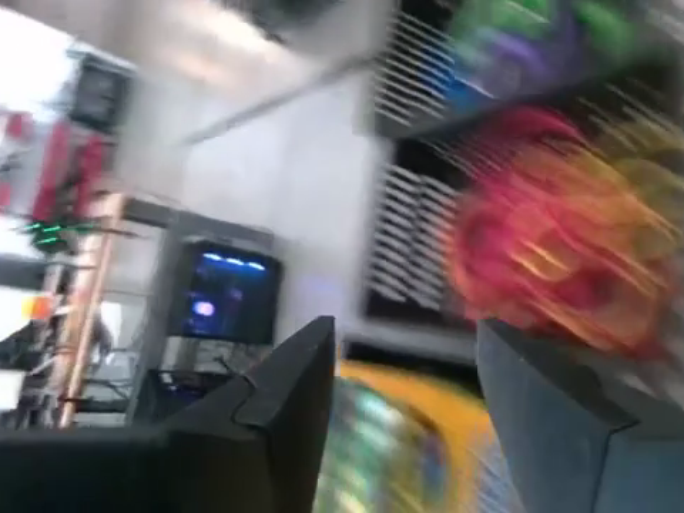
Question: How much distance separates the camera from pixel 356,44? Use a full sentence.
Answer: Along the camera's viewing axis, pixel 356,44 is 249.6 cm out.

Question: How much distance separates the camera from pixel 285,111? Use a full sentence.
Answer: Along the camera's viewing axis, pixel 285,111 is 305.5 cm out.

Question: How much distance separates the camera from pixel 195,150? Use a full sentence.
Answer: Along the camera's viewing axis, pixel 195,150 is 449.3 cm out.

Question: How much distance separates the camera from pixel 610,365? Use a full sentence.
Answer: Along the camera's viewing axis, pixel 610,365 is 17.8 cm out.

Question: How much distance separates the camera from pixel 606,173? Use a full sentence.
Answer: Along the camera's viewing axis, pixel 606,173 is 19.7 cm out.

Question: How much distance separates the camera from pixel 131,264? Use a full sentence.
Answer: Along the camera's viewing axis, pixel 131,264 is 286.0 cm out.

